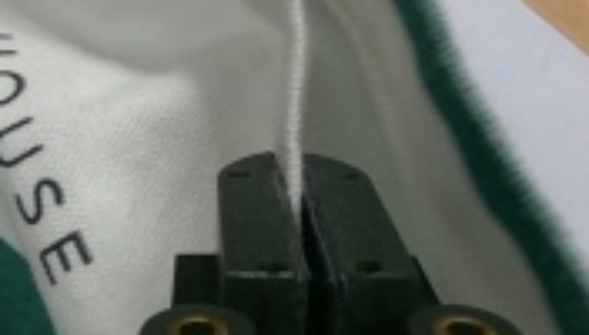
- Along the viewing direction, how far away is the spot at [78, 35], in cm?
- The depth is 17.5 centimeters.
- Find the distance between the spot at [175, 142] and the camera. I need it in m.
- About 0.158 meters from the camera.
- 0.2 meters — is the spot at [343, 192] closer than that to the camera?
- yes
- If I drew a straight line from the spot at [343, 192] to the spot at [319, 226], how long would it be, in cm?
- 0.9 centimeters or so.
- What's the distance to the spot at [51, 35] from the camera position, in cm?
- 17.6 centimeters or so.
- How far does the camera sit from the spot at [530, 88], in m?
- That's 0.386 meters.
